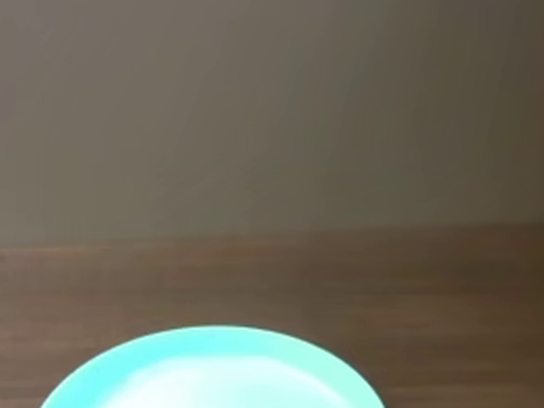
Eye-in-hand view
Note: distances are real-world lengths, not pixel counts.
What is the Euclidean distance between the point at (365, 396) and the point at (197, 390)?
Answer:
9.8 cm
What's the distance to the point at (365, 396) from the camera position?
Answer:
36.0 cm
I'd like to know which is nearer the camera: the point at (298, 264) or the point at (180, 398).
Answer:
The point at (180, 398)
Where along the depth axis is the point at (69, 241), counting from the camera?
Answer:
61.3 cm
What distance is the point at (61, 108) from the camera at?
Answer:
57.0 cm
